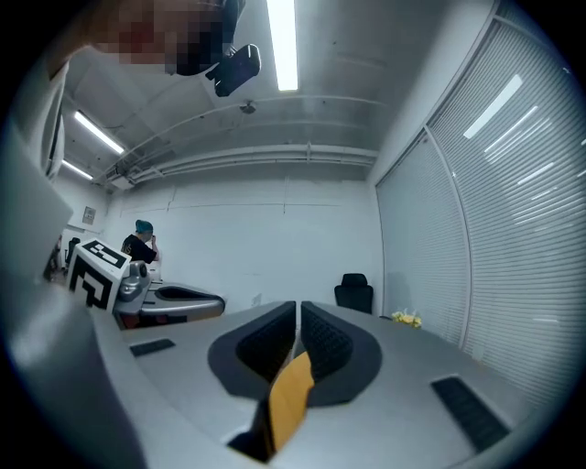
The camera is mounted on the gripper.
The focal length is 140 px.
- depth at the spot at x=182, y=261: 79.8 in
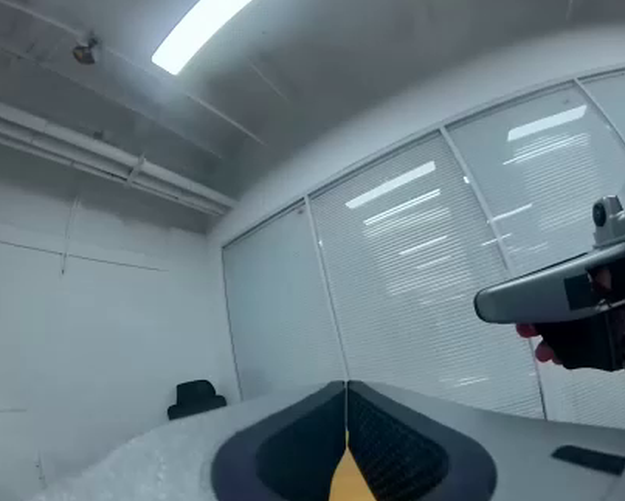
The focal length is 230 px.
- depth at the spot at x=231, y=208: 95.6 in
